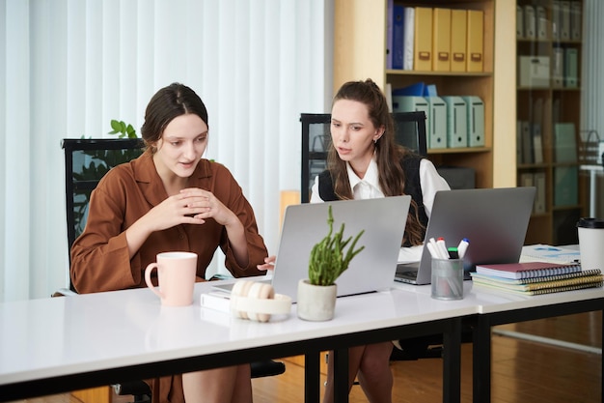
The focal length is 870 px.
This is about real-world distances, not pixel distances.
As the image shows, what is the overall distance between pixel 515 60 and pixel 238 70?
56.5 inches

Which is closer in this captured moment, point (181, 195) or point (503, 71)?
point (181, 195)

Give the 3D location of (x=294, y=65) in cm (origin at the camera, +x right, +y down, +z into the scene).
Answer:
(-4, -69, 437)

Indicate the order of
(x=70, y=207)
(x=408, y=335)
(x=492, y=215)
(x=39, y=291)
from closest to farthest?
(x=408, y=335), (x=492, y=215), (x=70, y=207), (x=39, y=291)

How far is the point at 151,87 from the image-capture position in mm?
3920

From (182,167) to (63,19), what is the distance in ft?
5.48

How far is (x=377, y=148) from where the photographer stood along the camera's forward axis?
9.25ft

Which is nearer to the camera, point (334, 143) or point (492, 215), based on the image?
point (492, 215)

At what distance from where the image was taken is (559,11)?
14.5ft

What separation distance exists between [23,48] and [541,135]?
260cm

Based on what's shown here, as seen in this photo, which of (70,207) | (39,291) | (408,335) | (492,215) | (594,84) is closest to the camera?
(408,335)

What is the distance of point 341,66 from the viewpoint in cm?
445

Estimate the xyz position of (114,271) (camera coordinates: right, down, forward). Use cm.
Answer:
(-46, 17, 215)

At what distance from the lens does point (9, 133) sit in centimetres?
355

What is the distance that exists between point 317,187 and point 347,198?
0.60 ft

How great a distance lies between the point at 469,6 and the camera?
15.2ft

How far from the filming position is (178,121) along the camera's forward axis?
2.32 metres

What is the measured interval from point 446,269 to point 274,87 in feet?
8.28

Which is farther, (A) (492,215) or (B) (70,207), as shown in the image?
(B) (70,207)

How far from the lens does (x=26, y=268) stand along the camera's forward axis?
3623mm

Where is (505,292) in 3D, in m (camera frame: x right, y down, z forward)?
(0.48, 0.21, 2.04)

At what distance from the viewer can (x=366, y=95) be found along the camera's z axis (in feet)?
9.20

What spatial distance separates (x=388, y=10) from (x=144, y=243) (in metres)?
2.37
